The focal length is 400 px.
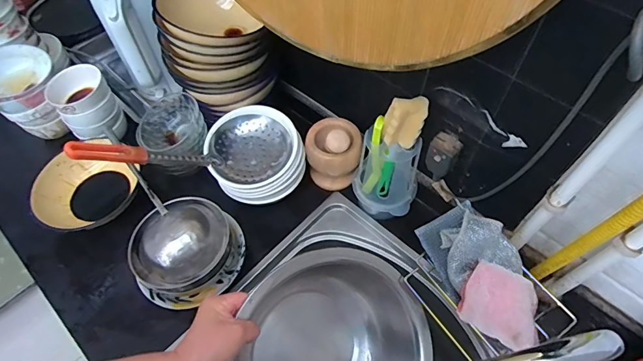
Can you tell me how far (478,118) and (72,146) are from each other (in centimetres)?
54.8

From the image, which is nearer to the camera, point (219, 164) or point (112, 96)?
point (219, 164)

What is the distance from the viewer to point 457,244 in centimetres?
51.0

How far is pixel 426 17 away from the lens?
379mm

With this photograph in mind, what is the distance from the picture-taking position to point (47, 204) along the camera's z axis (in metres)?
0.75

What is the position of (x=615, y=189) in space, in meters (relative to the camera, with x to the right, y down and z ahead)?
(0.352, 0.011, 0.476)

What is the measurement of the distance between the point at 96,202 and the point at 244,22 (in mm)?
451

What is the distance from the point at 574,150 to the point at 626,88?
0.10 metres

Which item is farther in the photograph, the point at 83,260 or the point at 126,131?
the point at 126,131

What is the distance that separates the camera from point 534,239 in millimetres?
617

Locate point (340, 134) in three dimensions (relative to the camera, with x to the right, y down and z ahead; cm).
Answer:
(3.2, -7.5, 65.1)

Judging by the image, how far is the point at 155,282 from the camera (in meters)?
0.62

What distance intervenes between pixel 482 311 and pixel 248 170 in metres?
0.43

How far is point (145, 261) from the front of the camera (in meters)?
0.62

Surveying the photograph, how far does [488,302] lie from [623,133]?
24.5 centimetres

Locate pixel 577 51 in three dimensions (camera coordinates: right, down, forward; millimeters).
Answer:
(287, -144, 444)

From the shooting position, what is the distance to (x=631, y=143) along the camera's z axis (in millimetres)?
403

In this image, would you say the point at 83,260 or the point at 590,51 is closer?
the point at 590,51

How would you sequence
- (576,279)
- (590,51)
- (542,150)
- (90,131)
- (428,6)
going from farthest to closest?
(90,131), (576,279), (542,150), (590,51), (428,6)

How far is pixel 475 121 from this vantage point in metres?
0.55

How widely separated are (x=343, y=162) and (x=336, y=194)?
0.321ft

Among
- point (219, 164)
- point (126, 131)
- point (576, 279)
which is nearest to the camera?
point (576, 279)

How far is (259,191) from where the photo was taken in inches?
26.92
